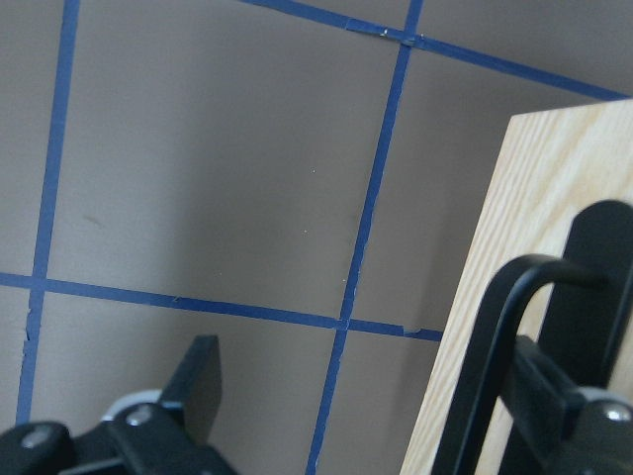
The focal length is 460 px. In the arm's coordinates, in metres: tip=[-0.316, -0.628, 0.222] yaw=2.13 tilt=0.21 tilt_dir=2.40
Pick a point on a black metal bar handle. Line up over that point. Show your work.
Black metal bar handle: at (485, 367)
Where the gripper would land: (291, 245)
Gap right in the image ≈ 0.028 m
Gap up in the image ≈ 0.005 m (as if seen from straight overhead; perspective puts the point's pixel below the landing spot)
Image right, in the arm's axes = (cos(yaw), sin(yaw)) = (cos(2.13), sin(2.13)) = (-0.531, 0.848)
Image up, in the arm's axes = (-sin(yaw), cos(yaw)) = (-0.848, -0.531)
Move = gap right × image right + gap up × image up = 0.028 × (-0.531, 0.848) + 0.005 × (-0.848, -0.531) = (-0.019, 0.021) m
Goal = tip + move = (-0.316, -0.628) + (-0.019, 0.021) = (-0.335, -0.607) m
Length of the move = √((-0.019)² + 0.021²) = 0.028 m
Lined up before the move (within 0.02 m)? 0.028 ≥ 0.02, so no
